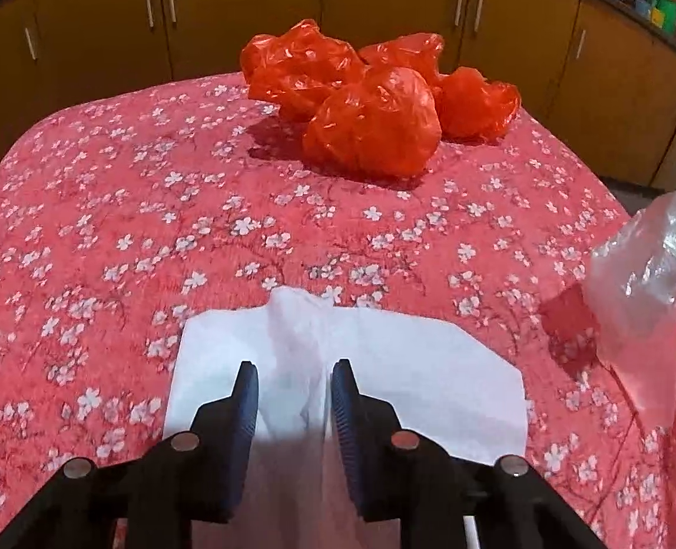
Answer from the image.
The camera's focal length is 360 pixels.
Which one is closer to the lens, the surface at [452, 53] or the surface at [85, 197], in this image?
A: the surface at [452, 53]
B: the surface at [85, 197]
B
From the camera, how far is the surface at [532, 107]?
A: 94.8 centimetres
B: 139.7 centimetres
A
Please estimate how far the surface at [85, 197] lies from the surface at [452, 53].
A: 96.0 centimetres
B: 50.3 centimetres
A
Is the surface at [67, 114] farther from the camera than the surface at [305, 359]?
A: Yes
B: No
A
Answer this for the image: the surface at [22, 167] closer to the camera than the surface at [52, 219]?
A: Yes
B: No
B
Tell me the distance between the surface at [305, 359] and the surface at [67, 114].
A: 72.0 centimetres
B: 35.0 centimetres
B
